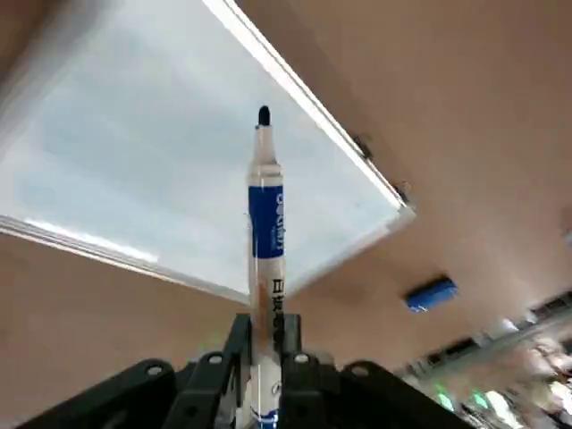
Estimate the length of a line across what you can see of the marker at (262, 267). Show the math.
Actual size ≈ 1.3 cm
Edge pixels: (249, 267), (283, 267)
Size in the image = 283 - 249 = 34 px
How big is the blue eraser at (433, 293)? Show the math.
Actual size ≈ 10.7 cm
Edge pixels: (408, 307), (453, 283)
Size in the image = sqrt((453 - 408)^2 + (307 - 283)^2) = 51 px
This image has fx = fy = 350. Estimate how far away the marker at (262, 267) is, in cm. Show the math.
Depth = focal length * actual size / size in the image = 350 * 1.3 / 34 = 13.4 cm
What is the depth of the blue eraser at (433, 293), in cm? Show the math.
Depth = focal length * actual size / size in the image = 350 * 10.7 / 51 = 73.4 cm
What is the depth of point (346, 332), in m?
0.832
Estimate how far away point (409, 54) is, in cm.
31.6
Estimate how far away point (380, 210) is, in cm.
47.5
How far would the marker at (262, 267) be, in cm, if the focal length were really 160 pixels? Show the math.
Depth = focal length * actual size / size in the image = 160 * 1.3 / 34 = 6.1 cm
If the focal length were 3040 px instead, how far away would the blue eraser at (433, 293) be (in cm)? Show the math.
Depth = focal length * actual size / size in the image = 3040 * 10.7 / 51 = 637.8 cm
